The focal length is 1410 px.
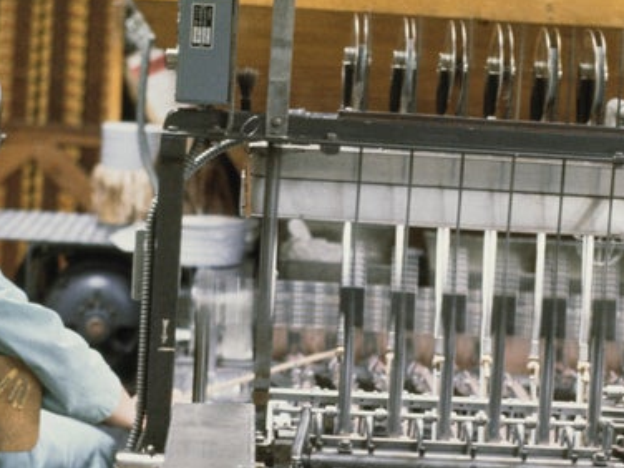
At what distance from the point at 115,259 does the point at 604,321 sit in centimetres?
367

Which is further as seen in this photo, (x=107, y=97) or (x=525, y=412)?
(x=107, y=97)

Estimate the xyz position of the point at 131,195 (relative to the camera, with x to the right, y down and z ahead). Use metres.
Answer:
(-0.79, -0.17, 6.23)

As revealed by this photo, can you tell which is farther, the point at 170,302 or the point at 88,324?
the point at 88,324

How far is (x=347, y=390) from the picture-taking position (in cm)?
267

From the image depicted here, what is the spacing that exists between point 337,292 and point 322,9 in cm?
64

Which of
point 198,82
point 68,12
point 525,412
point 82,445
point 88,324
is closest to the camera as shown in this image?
point 198,82

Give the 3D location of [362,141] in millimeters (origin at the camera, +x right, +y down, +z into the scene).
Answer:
(91, -165, 2529)

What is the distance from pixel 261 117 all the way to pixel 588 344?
1.02 metres

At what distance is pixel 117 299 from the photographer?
5.97 metres

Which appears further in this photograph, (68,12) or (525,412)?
(68,12)

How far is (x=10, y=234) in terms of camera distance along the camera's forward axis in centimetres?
607

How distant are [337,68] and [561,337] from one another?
0.99 m

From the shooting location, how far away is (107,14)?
7035 millimetres

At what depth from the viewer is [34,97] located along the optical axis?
7.05 m

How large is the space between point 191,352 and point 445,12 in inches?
46.9

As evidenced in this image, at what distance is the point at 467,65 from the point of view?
9.08 feet

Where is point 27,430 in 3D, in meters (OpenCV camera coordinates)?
(-0.63, 0.43, 3.14)

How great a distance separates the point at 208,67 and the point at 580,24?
3.39 ft

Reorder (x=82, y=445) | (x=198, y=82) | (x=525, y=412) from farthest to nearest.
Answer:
(x=82, y=445) → (x=525, y=412) → (x=198, y=82)

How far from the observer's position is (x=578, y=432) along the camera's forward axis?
9.32ft

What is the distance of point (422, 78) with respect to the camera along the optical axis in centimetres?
358

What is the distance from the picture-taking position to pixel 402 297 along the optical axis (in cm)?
268
